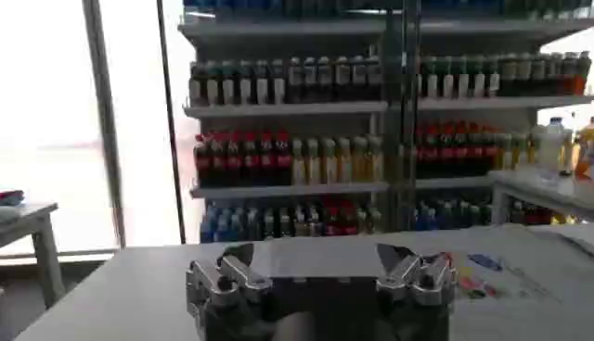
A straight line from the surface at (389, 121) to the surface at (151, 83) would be 1.42 meters long.
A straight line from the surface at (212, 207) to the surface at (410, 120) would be 1.03 meters long.
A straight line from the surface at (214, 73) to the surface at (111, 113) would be 0.97 meters long.
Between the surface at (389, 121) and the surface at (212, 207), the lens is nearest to the surface at (389, 121).
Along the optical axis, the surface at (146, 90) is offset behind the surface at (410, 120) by 0.65 meters.
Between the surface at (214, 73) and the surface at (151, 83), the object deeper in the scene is the surface at (151, 83).
